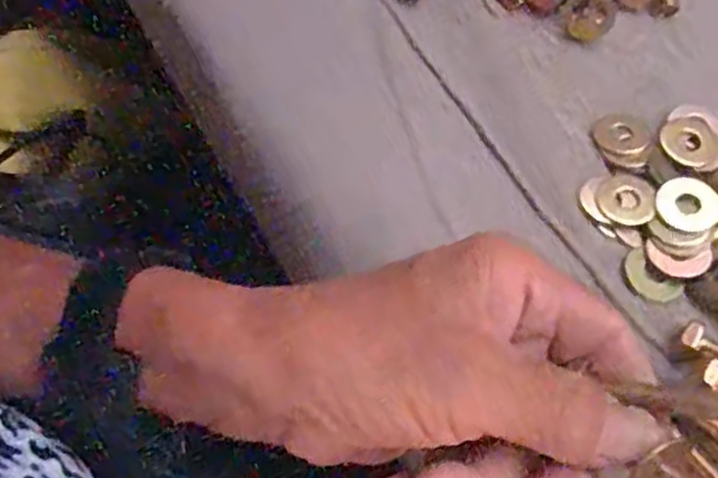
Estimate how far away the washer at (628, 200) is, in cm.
27.1
